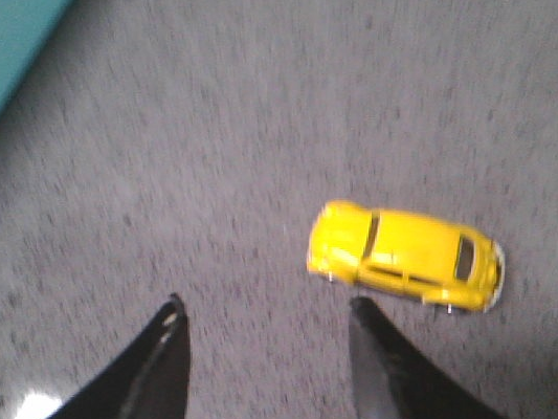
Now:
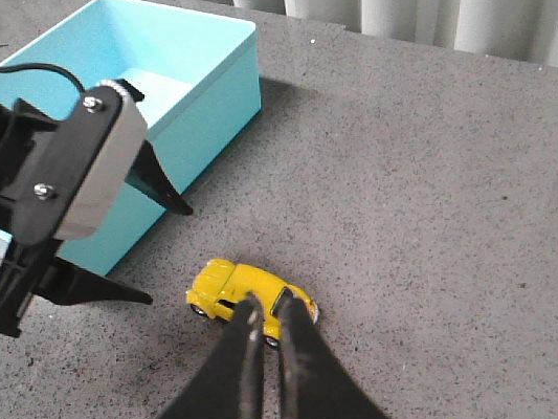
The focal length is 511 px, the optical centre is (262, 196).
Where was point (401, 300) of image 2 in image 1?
[271, 161]
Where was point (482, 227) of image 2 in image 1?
[346, 59]
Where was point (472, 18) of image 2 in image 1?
out of view
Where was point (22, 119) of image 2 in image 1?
out of view
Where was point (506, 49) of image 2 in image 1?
out of view
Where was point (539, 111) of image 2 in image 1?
out of view
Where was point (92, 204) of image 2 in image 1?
out of view
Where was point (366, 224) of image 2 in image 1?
[224, 85]
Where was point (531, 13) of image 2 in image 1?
out of view
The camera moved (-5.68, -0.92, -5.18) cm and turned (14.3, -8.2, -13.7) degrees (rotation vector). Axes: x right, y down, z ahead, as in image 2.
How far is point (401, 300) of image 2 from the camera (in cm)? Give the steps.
Same point in image 1: (271, 161)
Lens distortion: small
With the camera's turn undone = (271, 161) rotated by (-14.3, 8.2, 13.7) degrees = (338, 301)
Parallax in x = 338 - 401 = -63 px
Pixels from centre = 338 - 262 = 76 px
Depth = (focal length * move right - pixels from centre * move ahead) / parallax = (511 * (-5.68) - 76 * (-5.18)) / (-63) = (-2902.48 - (-393.68)) / (-63) = -2508.8 / (-63) = 39.8 cm
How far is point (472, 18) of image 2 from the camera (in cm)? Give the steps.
Same point in image 1: out of view, so can't triangulate
Estimated depth ~ 58.9 cm
